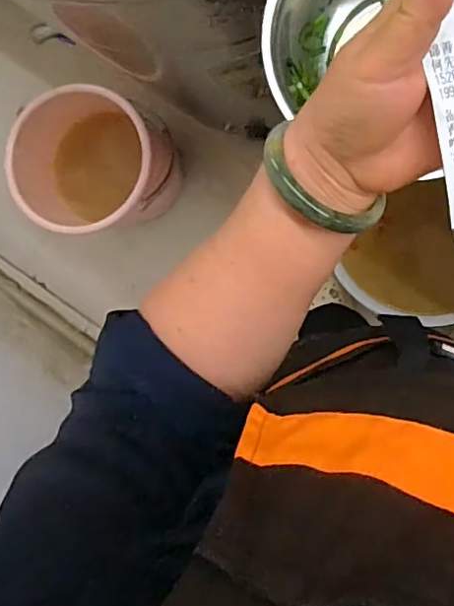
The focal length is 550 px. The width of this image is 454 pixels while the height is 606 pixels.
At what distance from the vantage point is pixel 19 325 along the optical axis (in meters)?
1.33

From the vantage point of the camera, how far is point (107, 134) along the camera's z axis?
1339 millimetres

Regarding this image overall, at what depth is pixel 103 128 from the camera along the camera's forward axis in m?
1.33

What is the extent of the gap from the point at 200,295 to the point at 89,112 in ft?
3.69

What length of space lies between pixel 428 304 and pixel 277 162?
0.89 meters

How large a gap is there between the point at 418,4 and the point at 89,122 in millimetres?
1226

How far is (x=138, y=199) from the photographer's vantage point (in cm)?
118.5

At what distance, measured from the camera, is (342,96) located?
227mm

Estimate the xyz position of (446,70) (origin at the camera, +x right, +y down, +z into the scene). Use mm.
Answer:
(96, -103, 216)

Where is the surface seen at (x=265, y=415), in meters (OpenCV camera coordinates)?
(0.021, 0.048, 0.268)

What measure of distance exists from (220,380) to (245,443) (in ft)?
0.24

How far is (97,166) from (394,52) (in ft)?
4.04

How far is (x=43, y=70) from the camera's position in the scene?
1.93 meters

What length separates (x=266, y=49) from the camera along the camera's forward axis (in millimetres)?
477

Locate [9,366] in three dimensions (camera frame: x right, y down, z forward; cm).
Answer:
(-39.1, 9.9, 121.7)

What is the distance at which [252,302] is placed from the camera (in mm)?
300

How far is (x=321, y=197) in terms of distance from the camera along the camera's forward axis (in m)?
0.27
